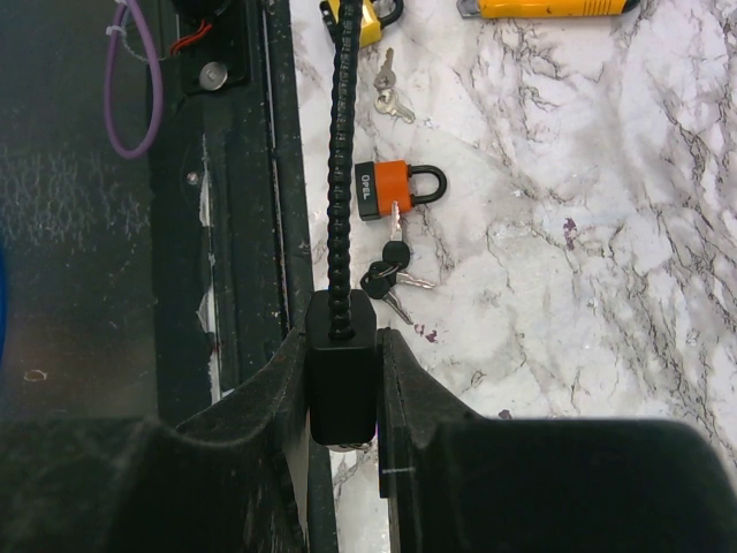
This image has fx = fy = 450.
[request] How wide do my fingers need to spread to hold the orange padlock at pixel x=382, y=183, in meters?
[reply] Around 0.042 m
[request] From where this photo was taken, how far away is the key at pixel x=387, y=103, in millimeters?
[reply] Around 392 mm
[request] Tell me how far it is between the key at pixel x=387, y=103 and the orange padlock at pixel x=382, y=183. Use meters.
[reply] Around 0.084 m
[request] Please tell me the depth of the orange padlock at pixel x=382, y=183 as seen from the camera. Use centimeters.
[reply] Around 35.9 cm
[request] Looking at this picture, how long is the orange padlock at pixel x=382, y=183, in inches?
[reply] Around 2.8 in
